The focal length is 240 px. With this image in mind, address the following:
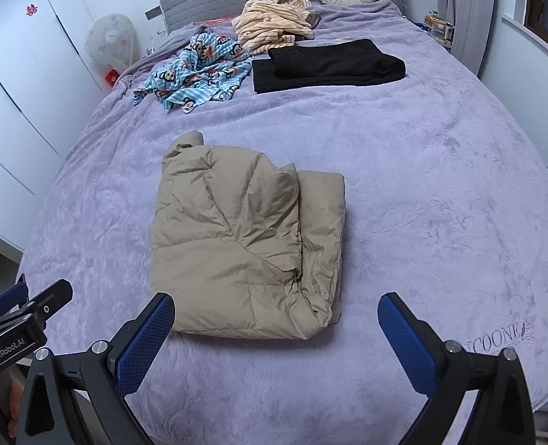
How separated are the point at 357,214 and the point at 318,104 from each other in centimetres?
33.4

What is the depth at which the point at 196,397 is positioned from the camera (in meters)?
0.281

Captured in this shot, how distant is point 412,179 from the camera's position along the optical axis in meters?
0.406

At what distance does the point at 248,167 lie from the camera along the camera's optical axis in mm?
324

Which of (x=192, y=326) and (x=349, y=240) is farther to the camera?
(x=349, y=240)

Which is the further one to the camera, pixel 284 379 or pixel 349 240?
pixel 349 240

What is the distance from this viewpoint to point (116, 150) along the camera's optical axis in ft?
2.165

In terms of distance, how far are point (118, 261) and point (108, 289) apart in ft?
0.216

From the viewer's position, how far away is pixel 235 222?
12.45 inches

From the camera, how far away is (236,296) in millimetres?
274

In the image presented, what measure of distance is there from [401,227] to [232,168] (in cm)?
28.8

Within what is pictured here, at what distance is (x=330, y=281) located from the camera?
0.279 m

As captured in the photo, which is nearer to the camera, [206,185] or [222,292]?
[222,292]

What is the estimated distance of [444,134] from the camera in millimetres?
450

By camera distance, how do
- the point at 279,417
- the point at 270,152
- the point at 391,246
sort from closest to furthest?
the point at 279,417 < the point at 391,246 < the point at 270,152

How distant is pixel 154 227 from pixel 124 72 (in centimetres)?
123.9

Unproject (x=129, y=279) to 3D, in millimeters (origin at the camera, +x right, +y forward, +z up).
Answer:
(-289, 410, -114)

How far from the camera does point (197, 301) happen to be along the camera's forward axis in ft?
0.893

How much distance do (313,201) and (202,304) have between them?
19.8 centimetres

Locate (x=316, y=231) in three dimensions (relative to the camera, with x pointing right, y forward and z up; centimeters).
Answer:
(5.6, 31.1, -1.2)

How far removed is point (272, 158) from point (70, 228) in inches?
24.26

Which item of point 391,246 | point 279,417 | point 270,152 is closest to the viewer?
point 279,417

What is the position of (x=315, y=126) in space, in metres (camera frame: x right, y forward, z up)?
(0.097, 0.529, 0.225)
